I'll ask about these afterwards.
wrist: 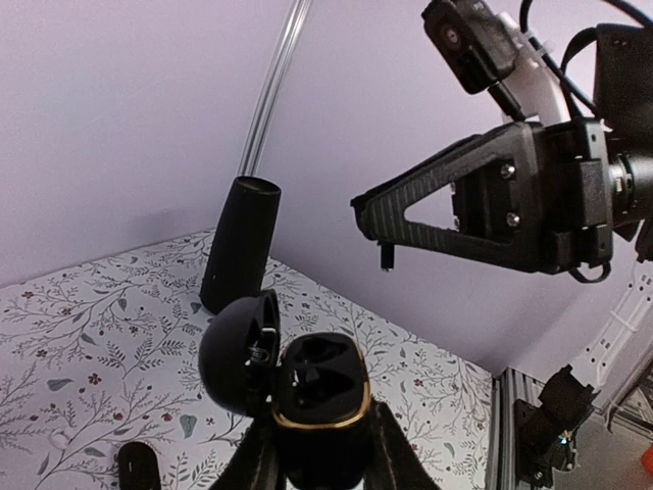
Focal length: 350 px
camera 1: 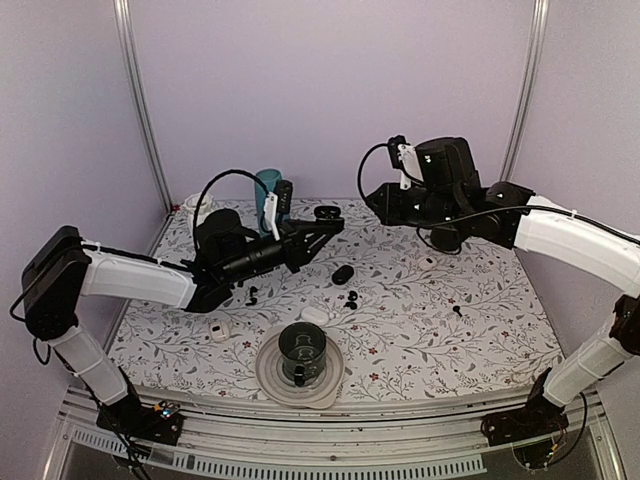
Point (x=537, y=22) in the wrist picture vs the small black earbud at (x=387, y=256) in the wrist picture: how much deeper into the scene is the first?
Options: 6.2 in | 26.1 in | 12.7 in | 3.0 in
12.7 in
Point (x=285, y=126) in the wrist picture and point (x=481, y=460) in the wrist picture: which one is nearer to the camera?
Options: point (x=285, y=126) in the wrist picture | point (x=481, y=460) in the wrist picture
point (x=481, y=460) in the wrist picture
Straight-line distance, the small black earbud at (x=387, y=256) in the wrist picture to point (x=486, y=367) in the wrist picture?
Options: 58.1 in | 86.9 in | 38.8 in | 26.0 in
26.0 in
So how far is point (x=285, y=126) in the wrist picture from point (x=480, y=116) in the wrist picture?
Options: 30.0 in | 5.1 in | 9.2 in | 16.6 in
16.6 in
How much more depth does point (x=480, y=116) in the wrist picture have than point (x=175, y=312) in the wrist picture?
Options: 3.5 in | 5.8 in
3.5 in
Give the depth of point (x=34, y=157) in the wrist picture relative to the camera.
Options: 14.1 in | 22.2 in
14.1 in
